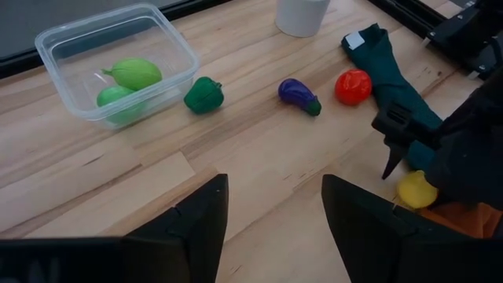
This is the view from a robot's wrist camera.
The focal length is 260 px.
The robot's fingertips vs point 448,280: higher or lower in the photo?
Higher.

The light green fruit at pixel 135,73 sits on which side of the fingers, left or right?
Left.

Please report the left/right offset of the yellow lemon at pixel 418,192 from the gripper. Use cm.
Right: 19.6cm.

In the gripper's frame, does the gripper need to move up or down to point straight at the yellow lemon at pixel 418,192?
Down.

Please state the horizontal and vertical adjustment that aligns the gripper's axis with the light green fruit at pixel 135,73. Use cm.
Left: 17.5cm; up: 2.8cm.

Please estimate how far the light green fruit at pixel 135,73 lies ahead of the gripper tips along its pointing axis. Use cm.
26.7cm.

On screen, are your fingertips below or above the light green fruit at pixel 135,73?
Below.

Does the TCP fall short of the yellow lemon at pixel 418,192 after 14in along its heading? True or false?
False.

